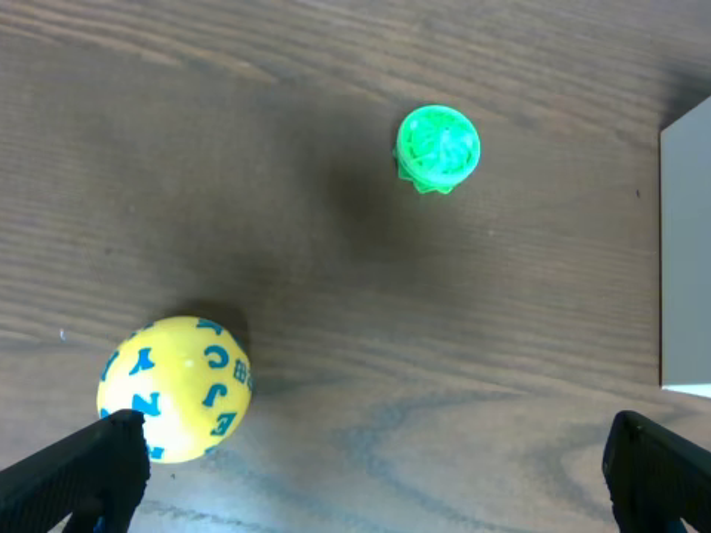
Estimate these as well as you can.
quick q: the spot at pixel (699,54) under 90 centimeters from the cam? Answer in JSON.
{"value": true}

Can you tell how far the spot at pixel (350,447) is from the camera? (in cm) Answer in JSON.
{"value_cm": 26.1}

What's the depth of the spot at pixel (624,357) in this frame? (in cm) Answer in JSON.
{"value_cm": 29.5}

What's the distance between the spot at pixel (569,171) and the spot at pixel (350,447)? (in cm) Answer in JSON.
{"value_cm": 23.2}

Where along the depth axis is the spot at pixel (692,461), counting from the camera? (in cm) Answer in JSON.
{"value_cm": 7.2}

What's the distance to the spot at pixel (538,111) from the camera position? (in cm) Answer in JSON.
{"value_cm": 33.5}

